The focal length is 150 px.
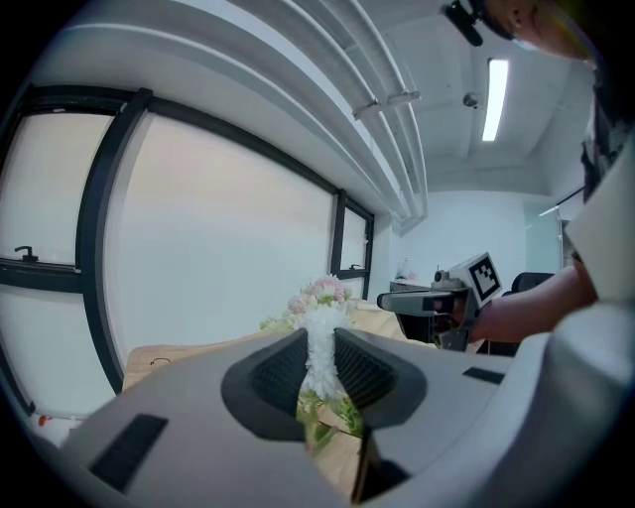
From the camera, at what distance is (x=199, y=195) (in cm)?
65.2

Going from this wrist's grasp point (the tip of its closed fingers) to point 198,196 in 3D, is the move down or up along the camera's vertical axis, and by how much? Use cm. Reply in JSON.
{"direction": "up", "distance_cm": 36.2}

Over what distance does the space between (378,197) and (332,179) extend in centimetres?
62.8

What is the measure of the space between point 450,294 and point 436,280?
0.176 feet

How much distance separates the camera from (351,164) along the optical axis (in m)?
1.083

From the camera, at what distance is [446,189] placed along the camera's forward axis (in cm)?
221.7

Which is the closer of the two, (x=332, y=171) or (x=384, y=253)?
(x=332, y=171)

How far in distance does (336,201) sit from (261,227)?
34.24 inches

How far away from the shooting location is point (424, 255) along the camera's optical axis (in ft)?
7.921

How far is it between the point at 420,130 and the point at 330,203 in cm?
218.2

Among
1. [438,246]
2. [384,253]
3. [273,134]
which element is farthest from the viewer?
[438,246]

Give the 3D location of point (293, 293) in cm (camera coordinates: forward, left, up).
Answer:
(119.8, 20.5, -31.8)

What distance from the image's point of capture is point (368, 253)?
7.033 ft

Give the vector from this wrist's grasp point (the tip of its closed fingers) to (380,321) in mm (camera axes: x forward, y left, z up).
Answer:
(662, -345, -330)

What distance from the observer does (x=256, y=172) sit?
885 mm

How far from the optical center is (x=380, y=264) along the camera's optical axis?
2072mm

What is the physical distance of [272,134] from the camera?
76.0 centimetres

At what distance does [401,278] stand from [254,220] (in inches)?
104.52

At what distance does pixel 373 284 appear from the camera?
6.953 ft

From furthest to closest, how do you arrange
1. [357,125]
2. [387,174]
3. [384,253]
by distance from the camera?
[384,253] → [387,174] → [357,125]

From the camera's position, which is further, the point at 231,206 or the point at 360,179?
the point at 360,179

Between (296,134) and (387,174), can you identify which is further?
(387,174)

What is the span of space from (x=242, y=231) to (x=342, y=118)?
3.365 feet

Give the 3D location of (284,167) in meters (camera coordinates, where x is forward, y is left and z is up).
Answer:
(1.046, 0.262, 0.676)

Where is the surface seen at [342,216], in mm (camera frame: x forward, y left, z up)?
(1510, -254, 391)

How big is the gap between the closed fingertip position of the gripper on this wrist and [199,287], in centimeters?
87.7

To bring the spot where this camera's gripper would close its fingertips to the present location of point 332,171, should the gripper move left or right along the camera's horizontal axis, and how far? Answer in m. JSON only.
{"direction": "right", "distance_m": 0.115}
